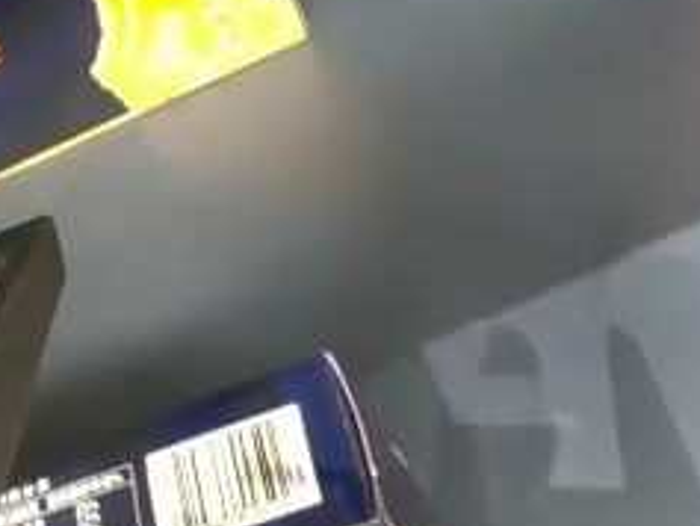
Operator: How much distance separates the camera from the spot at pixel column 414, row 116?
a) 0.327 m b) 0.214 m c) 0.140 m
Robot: a
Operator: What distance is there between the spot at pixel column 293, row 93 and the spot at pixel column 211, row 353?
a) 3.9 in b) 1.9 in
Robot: a
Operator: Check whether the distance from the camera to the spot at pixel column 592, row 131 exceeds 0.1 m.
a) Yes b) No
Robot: a
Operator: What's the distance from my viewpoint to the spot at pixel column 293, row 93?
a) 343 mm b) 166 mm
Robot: a
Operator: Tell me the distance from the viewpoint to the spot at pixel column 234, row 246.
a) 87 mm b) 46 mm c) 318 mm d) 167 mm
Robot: c
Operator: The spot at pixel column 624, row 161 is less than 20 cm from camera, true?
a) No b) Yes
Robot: a
